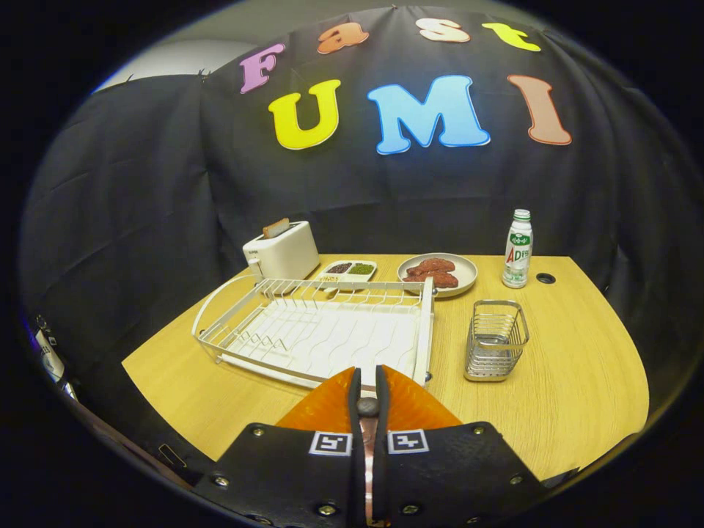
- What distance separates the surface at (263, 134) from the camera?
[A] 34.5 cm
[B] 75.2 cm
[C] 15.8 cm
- B
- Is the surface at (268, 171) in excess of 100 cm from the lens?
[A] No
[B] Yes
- A
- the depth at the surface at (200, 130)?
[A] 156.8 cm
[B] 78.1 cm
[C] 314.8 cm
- B
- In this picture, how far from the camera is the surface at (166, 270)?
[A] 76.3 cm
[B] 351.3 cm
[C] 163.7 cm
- A
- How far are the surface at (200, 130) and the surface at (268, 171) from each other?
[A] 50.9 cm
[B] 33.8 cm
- A
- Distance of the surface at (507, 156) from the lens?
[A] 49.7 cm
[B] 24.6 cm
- A
